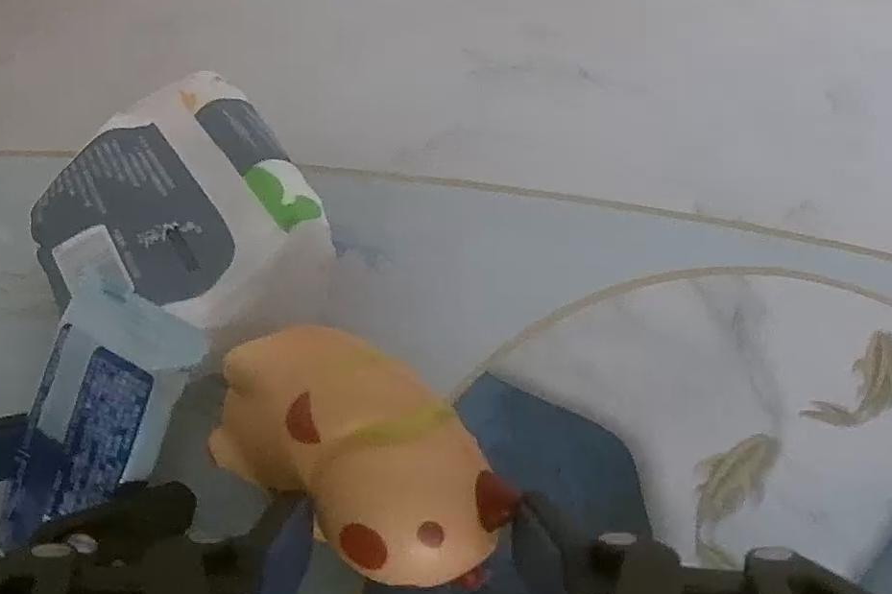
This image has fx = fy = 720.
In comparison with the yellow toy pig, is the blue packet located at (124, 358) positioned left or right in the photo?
Left

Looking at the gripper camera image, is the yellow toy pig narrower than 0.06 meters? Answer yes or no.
Yes

